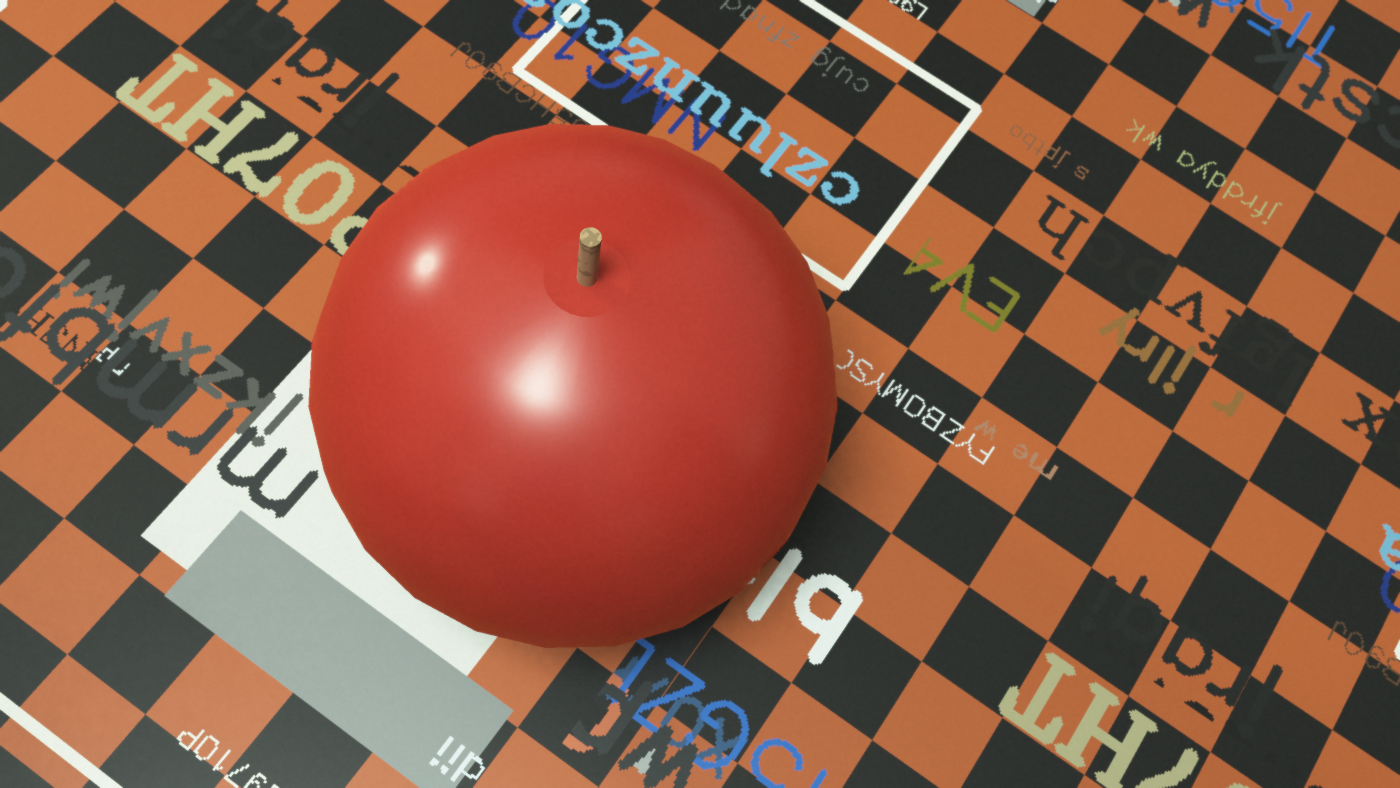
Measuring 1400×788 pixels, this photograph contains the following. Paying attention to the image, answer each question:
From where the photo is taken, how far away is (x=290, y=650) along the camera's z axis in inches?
8.72

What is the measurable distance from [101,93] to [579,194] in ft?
0.389

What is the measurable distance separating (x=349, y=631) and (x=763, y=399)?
0.083m

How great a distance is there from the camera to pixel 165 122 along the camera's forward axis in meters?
0.254

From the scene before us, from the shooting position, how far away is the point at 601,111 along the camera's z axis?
0.265m

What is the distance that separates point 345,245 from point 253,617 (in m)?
0.065

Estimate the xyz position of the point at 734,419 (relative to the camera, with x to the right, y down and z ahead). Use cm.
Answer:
(0.4, 0.3, 17.8)

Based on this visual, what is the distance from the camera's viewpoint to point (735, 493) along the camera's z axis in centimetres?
18.1

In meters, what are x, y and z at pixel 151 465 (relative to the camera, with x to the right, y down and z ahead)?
(-0.087, 0.011, 0.230)

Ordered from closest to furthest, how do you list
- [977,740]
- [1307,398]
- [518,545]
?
1. [518,545]
2. [977,740]
3. [1307,398]

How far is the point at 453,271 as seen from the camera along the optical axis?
17.7 centimetres

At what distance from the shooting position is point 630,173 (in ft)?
0.609

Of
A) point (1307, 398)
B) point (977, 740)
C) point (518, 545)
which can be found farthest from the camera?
point (1307, 398)

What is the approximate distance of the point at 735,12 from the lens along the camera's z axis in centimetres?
27.6

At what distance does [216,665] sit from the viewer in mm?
219

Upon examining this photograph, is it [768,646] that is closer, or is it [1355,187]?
[768,646]

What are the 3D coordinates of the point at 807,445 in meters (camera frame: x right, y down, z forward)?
(0.014, 0.007, 0.190)

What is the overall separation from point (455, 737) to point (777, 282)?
0.286 feet

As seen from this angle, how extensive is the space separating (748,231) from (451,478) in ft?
0.162

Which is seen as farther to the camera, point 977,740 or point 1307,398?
point 1307,398

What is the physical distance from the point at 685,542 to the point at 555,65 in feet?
0.394

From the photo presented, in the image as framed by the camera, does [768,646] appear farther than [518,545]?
Yes

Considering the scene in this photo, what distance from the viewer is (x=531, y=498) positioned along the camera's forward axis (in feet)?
0.569
